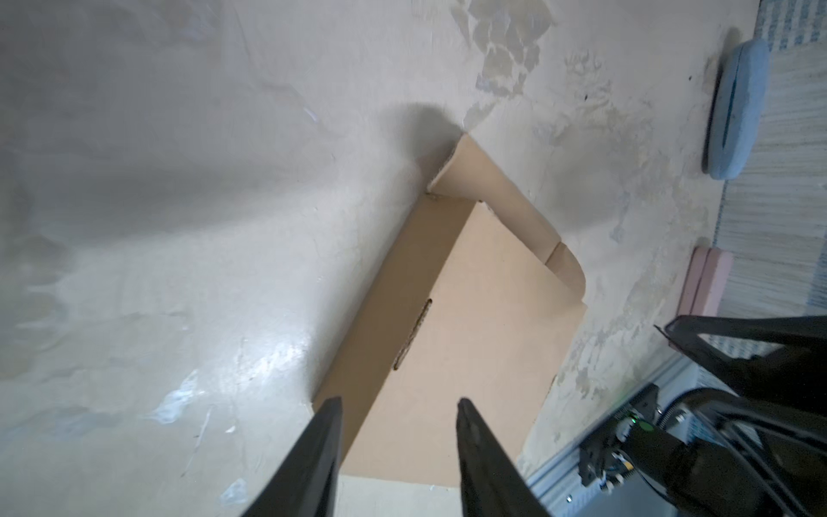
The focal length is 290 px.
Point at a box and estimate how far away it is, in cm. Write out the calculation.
Position in the image: (466, 322)
Edges: (391, 479), (510, 230)
Size in the image = sqrt((510 - 391)^2 + (479 - 230)^2) = 276 px
True size ≈ 15.1 cm
Depth = focal length * true size / size in the image = 290 * 15.1 / 276 = 15.9 cm
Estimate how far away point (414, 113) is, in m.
0.19
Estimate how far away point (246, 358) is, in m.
0.17
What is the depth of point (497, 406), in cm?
19.9
